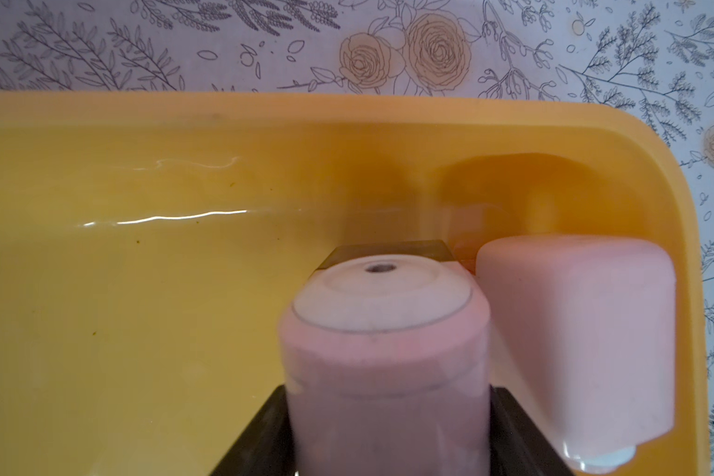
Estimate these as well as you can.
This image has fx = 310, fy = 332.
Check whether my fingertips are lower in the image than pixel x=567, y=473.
no
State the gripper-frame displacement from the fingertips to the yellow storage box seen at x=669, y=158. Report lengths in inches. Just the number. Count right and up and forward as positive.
4.1, 2.3, 2.1
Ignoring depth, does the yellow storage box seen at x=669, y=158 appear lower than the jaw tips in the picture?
no
